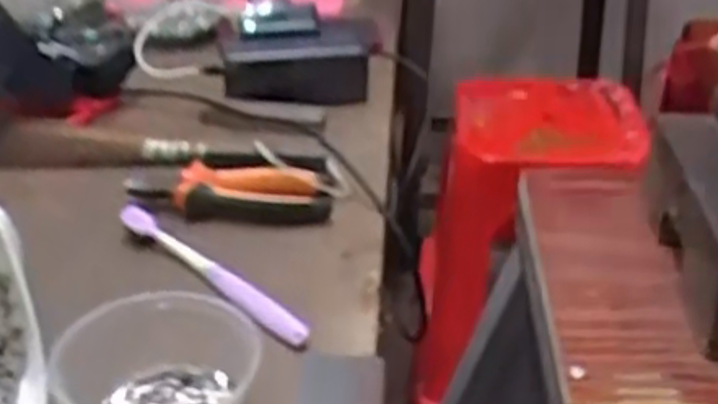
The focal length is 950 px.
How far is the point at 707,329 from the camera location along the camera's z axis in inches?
24.32

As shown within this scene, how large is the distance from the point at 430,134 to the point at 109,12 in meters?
1.30

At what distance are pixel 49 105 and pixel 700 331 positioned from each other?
0.57 m

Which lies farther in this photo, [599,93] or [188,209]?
[599,93]

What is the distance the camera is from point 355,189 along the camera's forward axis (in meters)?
0.72

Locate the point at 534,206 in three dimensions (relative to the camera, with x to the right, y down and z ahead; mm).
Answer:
(143, 3, 782)

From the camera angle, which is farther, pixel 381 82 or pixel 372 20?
pixel 372 20

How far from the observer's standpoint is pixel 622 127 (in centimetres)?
150.0

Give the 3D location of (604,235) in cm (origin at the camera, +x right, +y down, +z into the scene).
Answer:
(19.3, 2.6, 75.4)

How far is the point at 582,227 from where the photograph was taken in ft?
2.50

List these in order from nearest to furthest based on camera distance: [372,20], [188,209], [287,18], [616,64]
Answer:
[188,209] < [287,18] < [372,20] < [616,64]

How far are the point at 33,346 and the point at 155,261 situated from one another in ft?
0.51

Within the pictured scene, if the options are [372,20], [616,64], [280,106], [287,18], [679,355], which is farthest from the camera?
[616,64]

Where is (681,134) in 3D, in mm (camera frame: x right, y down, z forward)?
(255, -54, 759)

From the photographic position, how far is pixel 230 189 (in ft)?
2.30

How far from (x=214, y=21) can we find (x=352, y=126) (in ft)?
0.74

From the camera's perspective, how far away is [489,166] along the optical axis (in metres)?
1.43

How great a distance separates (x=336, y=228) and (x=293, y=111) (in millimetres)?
165

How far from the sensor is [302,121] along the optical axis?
2.688ft

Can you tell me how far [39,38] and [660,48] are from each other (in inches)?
52.30

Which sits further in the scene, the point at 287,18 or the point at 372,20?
the point at 372,20

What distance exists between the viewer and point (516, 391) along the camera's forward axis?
96.0 cm

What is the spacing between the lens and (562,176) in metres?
0.85
